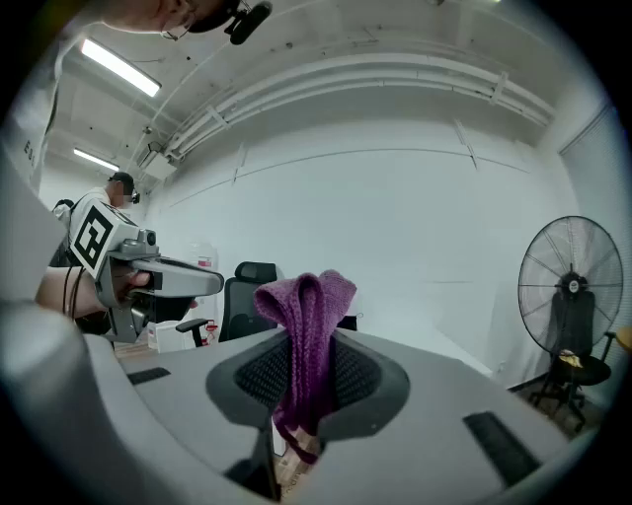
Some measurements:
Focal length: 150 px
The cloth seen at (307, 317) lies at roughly 9cm from the camera.
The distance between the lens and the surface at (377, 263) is 98cm.
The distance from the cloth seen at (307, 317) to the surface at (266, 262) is 119cm.
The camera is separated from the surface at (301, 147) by 131cm.
